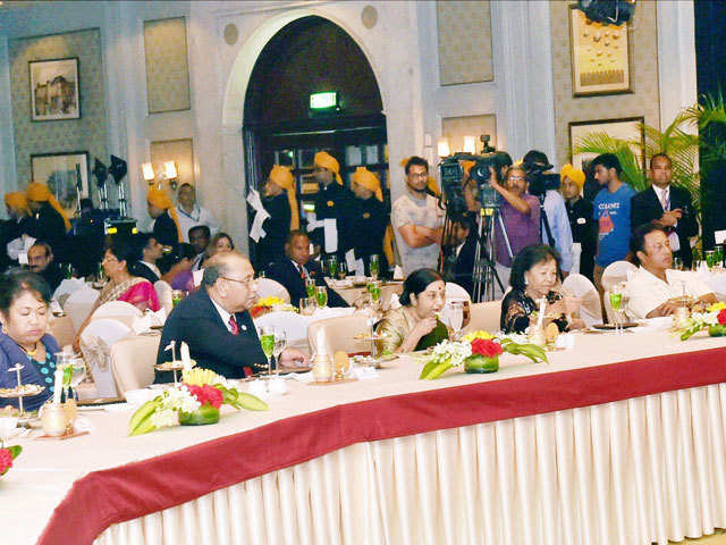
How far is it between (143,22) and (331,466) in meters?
11.2

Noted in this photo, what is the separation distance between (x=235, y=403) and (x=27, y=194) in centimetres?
1030

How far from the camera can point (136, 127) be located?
14.4 meters

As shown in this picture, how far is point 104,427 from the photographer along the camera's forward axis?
371 centimetres

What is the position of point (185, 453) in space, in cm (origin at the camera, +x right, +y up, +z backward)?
(-48, -48, -333)

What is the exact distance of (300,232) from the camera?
28.7 ft

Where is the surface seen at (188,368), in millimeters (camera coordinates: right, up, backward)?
(-560, -308, -4000)

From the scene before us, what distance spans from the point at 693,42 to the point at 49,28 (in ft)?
25.6

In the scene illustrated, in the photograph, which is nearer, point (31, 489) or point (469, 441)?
point (31, 489)

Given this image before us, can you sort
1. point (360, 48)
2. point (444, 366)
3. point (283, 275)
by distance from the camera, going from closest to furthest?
point (444, 366), point (283, 275), point (360, 48)

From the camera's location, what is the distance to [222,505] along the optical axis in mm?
3521

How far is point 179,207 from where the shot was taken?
1378cm

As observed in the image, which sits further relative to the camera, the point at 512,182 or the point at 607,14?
the point at 607,14

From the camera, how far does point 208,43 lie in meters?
13.8

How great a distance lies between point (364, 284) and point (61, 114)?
675 cm

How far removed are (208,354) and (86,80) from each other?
10.7 m

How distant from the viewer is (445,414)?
13.4 feet

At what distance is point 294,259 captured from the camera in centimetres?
879

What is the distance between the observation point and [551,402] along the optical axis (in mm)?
4273

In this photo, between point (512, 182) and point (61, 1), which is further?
point (61, 1)

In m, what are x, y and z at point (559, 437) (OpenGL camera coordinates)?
(0.69, -0.58, -4.34)

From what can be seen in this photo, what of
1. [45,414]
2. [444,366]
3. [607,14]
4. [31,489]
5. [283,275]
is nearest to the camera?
[31,489]

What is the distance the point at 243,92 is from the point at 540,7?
3.88 metres
